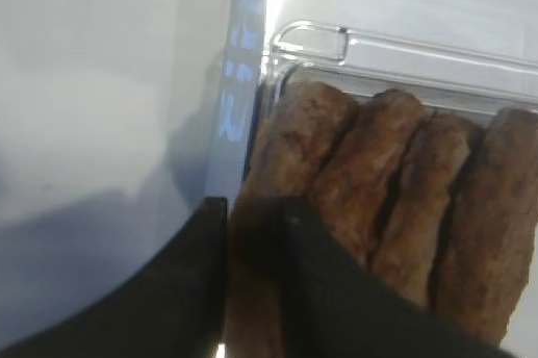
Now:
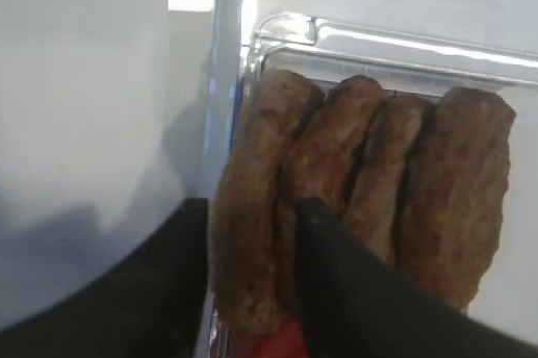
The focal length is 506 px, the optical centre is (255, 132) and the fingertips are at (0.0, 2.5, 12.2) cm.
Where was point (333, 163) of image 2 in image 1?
[367, 197]
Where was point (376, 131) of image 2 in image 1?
[415, 158]
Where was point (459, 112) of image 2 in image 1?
[513, 141]
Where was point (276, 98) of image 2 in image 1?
[302, 119]
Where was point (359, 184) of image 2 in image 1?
[395, 220]
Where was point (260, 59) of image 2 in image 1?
[278, 76]
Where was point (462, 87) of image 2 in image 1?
[512, 109]
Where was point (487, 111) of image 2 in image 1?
out of view
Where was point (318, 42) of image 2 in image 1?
[347, 57]
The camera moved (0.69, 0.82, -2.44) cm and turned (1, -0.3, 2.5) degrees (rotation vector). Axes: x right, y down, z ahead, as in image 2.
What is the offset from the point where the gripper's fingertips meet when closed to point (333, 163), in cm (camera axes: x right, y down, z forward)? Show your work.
Match in image 1: (367, 197)
Lens distortion: small
Corrected for the turn = (367, 197) rotated by (-1, 0.3, -2.5) degrees = (373, 201)
Parallax in x = 373 − 333 = 40 px
Pixels from centre = 373 − 255 = 118 px
Depth = (focal length × move right − pixels from centre × move ahead) ÷ parallax = (506 × 0.69 − 118 × (-2.44)) ÷ 40 = (349.14 − (-287.92)) ÷ 40 = 637.06 ÷ 40 = 15.9 cm
Right of the camera = (x − centre x) × depth ÷ focal length = (333 − 255) × 15.9 ÷ 506 = 2.5 cm
Down from the camera = (y − centre y) × depth ÷ focal length = (163 − 132) × 15.9 ÷ 506 = 1.0 cm
From the fingertips = (right, down, depth) − fingertips = (2.5, 1.0, 15.9) − (0.0, 2.5, 12.2) = (2.5, -1.5, 3.7) cm
Between the fingers? no
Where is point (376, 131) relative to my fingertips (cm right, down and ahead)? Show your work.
Match in image 1: (415, 158)
Lens distortion: small
Corrected for the turn = (415, 158) rotated by (-1, 0.3, -2.5) degrees = (419, 160)
Parallax in x = 419 − 376 = 43 px
Pixels from centre = 419 − 255 = 164 px
Depth = (focal length × move right − pixels from centre × move ahead) ÷ parallax = (506 × 0.69 − 164 × (-2.44)) ÷ 43 = (349.14 − (-400.16)) ÷ 43 = 749.3 ÷ 43 = 17.4 cm
Right of the camera = (x − centre x) × depth ÷ focal length = (376 − 255) × 17.4 ÷ 506 = 4.2 cm
Down from the camera = (y − centre y) × depth ÷ focal length = (131 − 132) × 17.4 ÷ 506 = 0.0 cm
From the fingertips = (right, down, depth) − fingertips = (4.2, 0.0, 17.4) − (0.0, 2.5, 12.2) = (4.2, -2.5, 5.2) cm
Between the fingers? no
